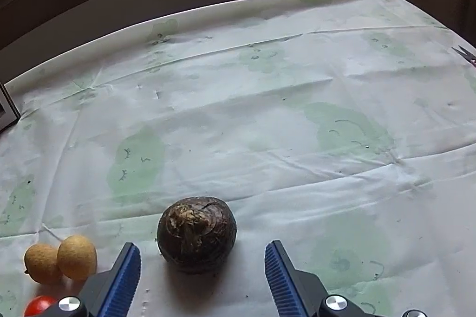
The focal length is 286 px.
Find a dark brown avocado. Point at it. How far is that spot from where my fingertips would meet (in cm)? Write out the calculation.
Where the fingertips would meet: at (205, 253), depth: about 12.9 cm
Dark brown avocado: at (197, 234), depth: about 12.6 cm
Ahead = object depth - fingertip depth = 12.6 - 12.9 = -0.3 cm
Right of the fingertips: about -0.3 cm
Down from the fingertips: about -1.0 cm
Straight-line distance = sqrt(ahead^2 + right^2 + down^2) = sqrt((-0.3)^2 + (-0.3)^2 + (-1.0)^2) = 1.1 cm
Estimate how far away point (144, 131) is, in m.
0.23
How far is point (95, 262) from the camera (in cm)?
15.1
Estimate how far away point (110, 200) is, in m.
0.19
